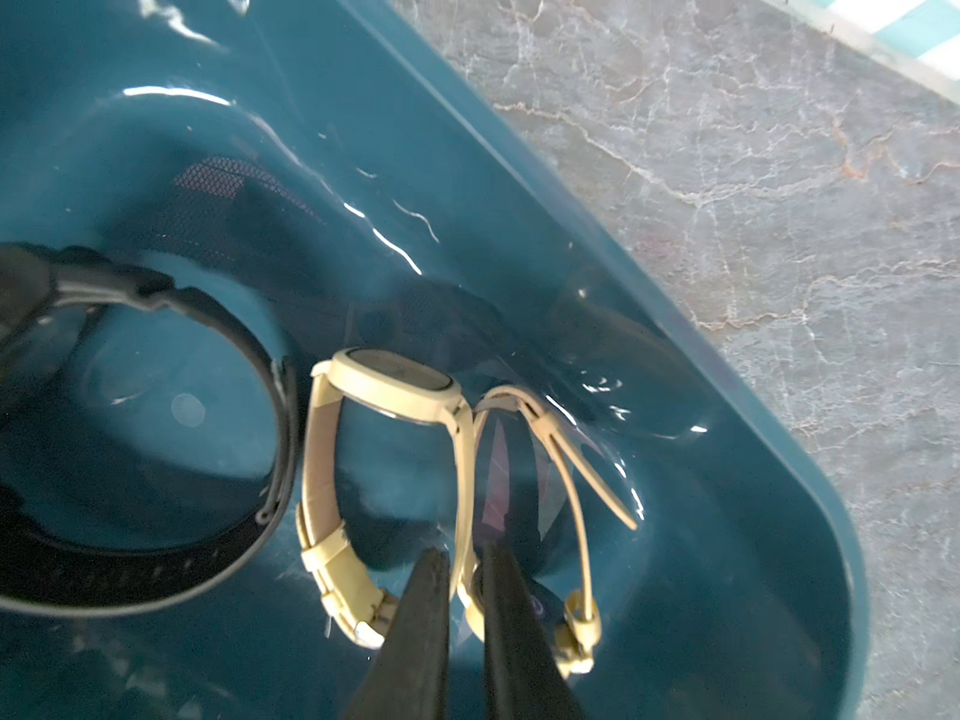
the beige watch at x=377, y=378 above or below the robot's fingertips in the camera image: above
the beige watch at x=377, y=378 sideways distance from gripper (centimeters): left: 2.1
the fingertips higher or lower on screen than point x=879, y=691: higher
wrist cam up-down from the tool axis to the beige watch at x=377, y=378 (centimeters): up: 4.0
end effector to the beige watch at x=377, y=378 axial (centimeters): 1.9
